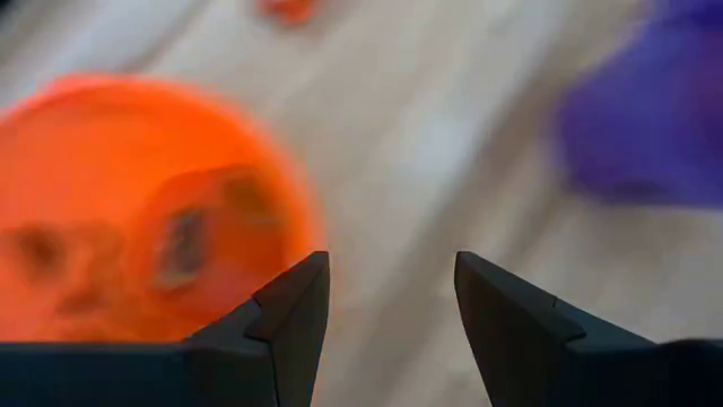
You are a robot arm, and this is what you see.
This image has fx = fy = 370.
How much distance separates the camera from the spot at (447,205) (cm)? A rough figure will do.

Its depth is about 29 centimetres.

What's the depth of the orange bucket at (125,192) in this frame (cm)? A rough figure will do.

Its depth is about 22 centimetres.

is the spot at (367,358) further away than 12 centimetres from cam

yes

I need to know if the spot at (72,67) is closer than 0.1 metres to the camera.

no

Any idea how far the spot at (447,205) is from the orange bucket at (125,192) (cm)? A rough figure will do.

I get 22 centimetres.

